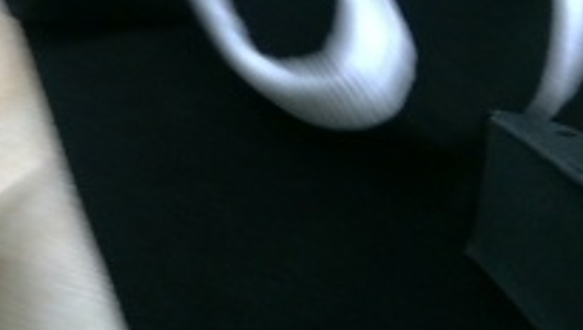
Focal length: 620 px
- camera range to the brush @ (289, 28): not in view
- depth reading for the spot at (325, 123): 99 mm
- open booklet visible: no
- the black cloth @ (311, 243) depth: 96 mm
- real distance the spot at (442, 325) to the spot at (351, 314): 13 mm
